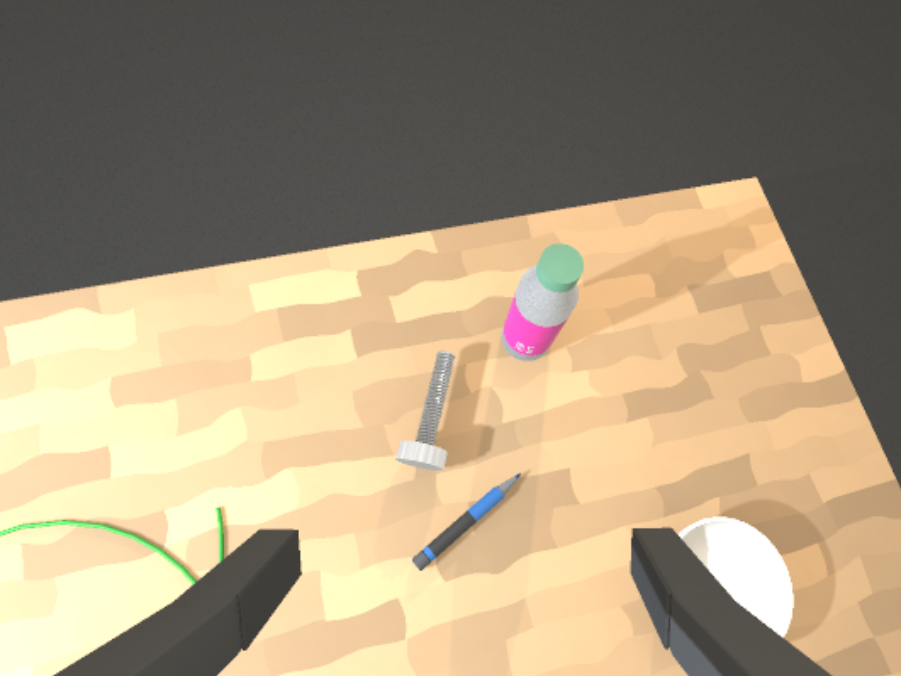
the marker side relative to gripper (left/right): left
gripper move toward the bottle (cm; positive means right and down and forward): (+3.7, -5.6, +25.0)
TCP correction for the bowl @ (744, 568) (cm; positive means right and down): (+20.9, +16.1)
